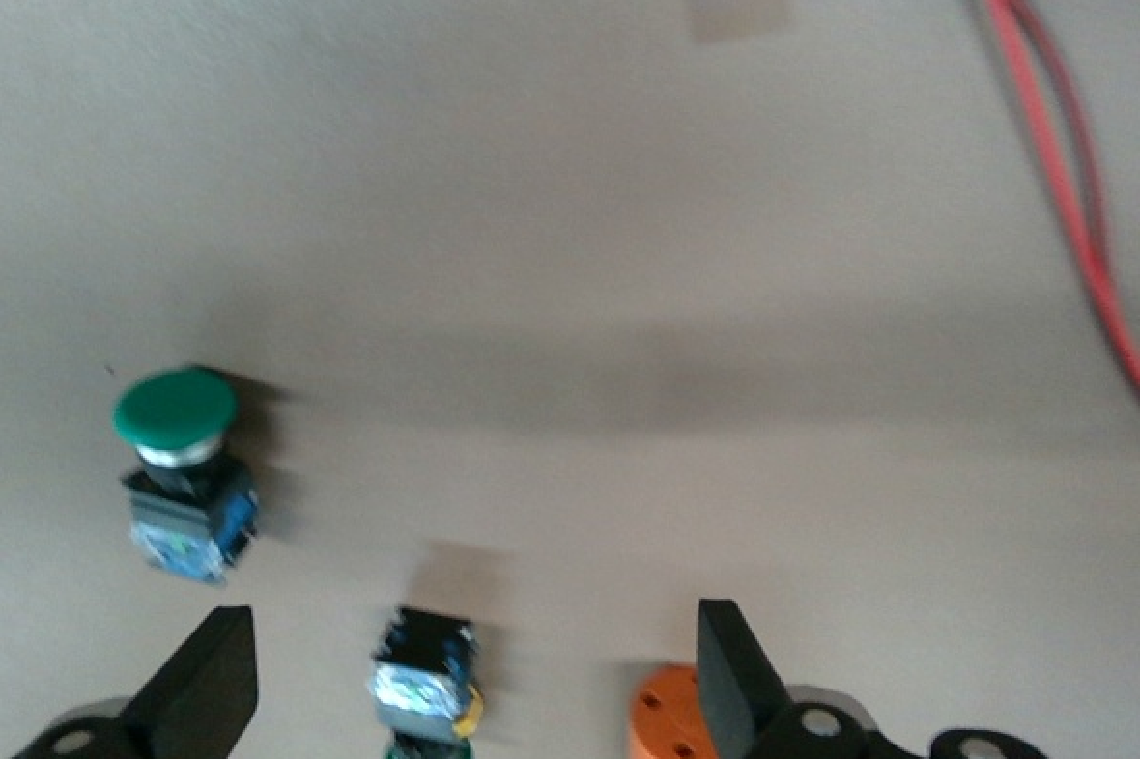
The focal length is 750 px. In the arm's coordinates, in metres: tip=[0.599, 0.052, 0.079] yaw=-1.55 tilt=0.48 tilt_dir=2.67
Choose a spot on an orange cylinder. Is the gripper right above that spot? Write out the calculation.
Orange cylinder: pixel (673, 754)
Where the gripper would land: (560, 398)
Gap right in the picture ~ 0.048 m
Gap up in the picture ~ -0.118 m
Picture right, in the arm's axes = (cos(yaw), sin(yaw)) = (cos(-1.55), sin(-1.55)) = (0.021, -1.000)
Picture up, in the arm's axes = (-sin(yaw), cos(yaw)) = (1.000, 0.021)
Move = gap right * picture right + gap up * picture up = 0.048 * (0.021, -1.000) + (-0.118) * (1.000, 0.021) = (-0.117, -0.050) m
New position = tip + move = (0.599, 0.052) + (-0.117, -0.050) = (0.482, 0.002) m
Distance to move = sqrt((-0.117)**2 + (-0.050)**2) = 0.127 m
Lined up (within 0.02 m)? 0.127 >= 0.02, so no
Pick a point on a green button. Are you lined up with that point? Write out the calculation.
Green button: pixel (176, 410)
Where the gripper would land: (560, 398)
Gap right in the picture ~ -0.128 m
Gap up in the picture ~ -0.007 m
Picture right, in the arm's axes = (cos(yaw), sin(yaw)) = (cos(-1.55), sin(-1.55)) = (0.021, -1.000)
Picture up, in the arm's axes = (-sin(yaw), cos(yaw)) = (1.000, 0.021)
Move = gap right * picture right + gap up * picture up = -0.128 * (0.021, -1.000) + (-0.007) * (1.000, 0.021) = (-0.010, 0.128) m
New position = tip + move = (0.599, 0.052) + (-0.010, 0.128) = (0.589, 0.180) m
Distance to move = sqrt((-0.010)**2 + 0.128**2) = 0.128 m
Lined up (within 0.02 m)? 0.128 >= 0.02, so no
